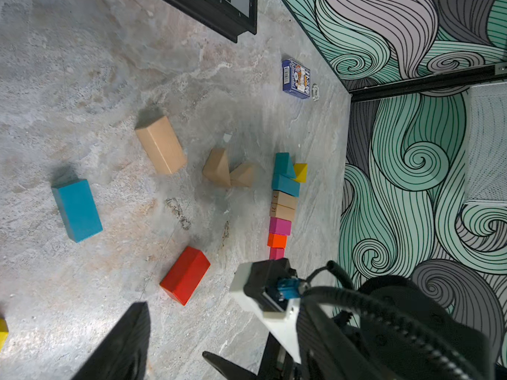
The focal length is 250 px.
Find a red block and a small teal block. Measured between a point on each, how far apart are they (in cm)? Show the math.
Red block: at (180, 281), depth ≈ 30.7 cm
Small teal block: at (74, 196), depth ≈ 22.5 cm
Difference in the image plane ≈ 13.4 cm
Depth difference = 30.7 - 22.5 = 8.2 cm
Distance = sqrt(difference in the image plane^2 + depth difference^2) = sqrt(13.4^2 + 8.2^2) = 15.7 cm
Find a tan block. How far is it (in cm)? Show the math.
Position in the image: (158, 139)
Edges: (151, 124), (175, 172)
Size in the image = sqrt((175 - 151)^2 + (172 - 124)^2) = 54 px
Physical size ≈ 5.8 cm
Depth = focal length * physical size / size in the image = 250 * 5.8 / 54 = 26.9 cm
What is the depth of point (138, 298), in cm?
29.5
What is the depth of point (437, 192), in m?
0.688
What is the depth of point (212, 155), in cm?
37.0
